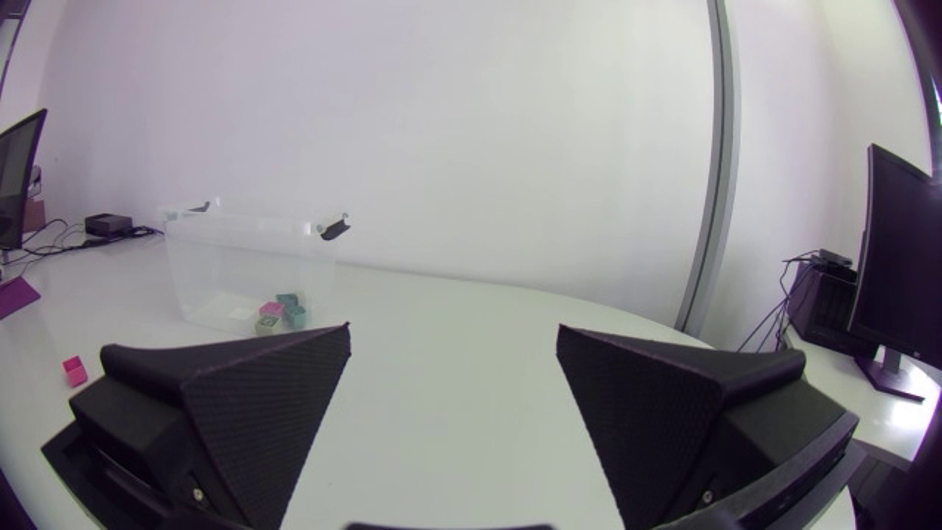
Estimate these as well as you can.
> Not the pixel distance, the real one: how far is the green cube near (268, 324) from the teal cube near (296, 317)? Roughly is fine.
It comes to 5 centimeters.
